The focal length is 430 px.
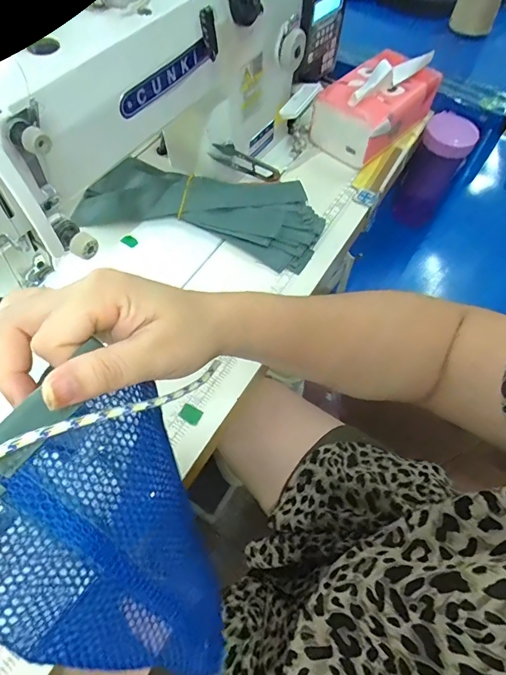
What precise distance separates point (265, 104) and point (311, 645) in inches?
21.78

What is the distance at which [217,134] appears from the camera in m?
0.49

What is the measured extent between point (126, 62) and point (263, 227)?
0.715 ft

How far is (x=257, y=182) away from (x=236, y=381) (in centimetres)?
28.5

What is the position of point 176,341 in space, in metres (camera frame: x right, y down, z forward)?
(-0.037, 0.002, 0.205)

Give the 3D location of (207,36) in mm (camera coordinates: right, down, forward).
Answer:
(-40, -262, 373)

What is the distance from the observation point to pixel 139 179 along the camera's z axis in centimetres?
52.0

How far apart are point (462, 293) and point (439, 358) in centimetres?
109.8

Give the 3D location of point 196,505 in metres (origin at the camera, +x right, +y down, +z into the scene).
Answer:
(-0.129, 0.383, 0.978)

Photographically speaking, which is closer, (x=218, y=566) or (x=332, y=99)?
(x=332, y=99)

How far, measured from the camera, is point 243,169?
0.54m

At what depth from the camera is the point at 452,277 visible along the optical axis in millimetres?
1226

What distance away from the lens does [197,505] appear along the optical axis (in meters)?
0.98

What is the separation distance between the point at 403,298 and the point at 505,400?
99mm

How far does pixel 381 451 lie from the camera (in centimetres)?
55.2

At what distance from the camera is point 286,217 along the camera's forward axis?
50.7 cm

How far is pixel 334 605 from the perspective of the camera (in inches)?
11.64

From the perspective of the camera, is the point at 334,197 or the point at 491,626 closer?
the point at 491,626

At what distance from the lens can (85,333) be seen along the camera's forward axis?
0.19 m

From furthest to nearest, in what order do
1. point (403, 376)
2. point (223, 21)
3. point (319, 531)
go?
point (319, 531) → point (223, 21) → point (403, 376)

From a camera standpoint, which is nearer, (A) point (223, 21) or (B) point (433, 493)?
(A) point (223, 21)

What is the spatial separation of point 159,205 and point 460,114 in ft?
1.66

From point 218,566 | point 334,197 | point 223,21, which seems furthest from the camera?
point 218,566
